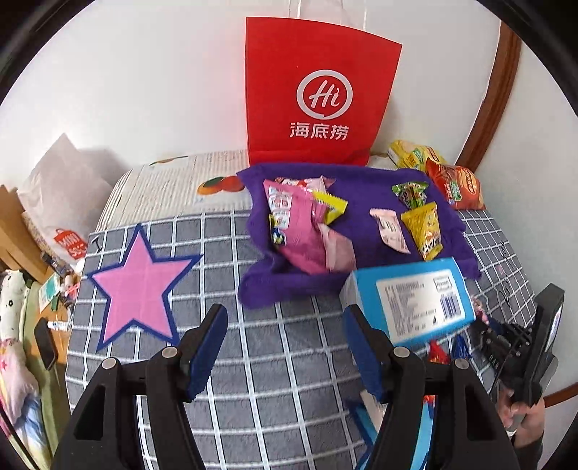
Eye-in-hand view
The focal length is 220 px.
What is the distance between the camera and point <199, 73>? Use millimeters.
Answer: 277
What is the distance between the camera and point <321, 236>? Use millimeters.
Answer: 243
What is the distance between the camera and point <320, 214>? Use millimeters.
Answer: 249
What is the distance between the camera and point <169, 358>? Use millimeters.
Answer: 67
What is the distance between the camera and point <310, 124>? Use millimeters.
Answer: 301
